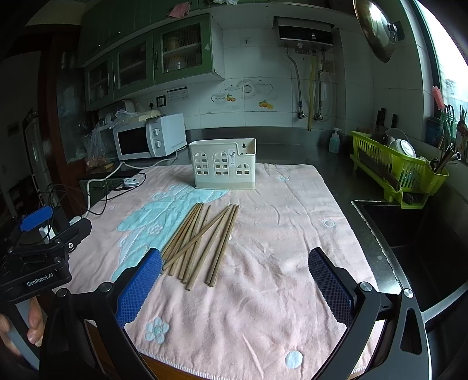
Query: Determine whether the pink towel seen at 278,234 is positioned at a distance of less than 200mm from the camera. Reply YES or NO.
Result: NO.
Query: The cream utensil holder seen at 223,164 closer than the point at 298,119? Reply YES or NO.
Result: YES.
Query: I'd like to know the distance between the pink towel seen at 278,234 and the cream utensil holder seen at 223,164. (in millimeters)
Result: About 263mm.
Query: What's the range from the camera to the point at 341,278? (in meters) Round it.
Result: About 0.07m.
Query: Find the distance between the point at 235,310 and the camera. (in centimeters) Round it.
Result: About 22cm.
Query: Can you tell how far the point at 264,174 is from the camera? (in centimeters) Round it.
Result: About 64cm.
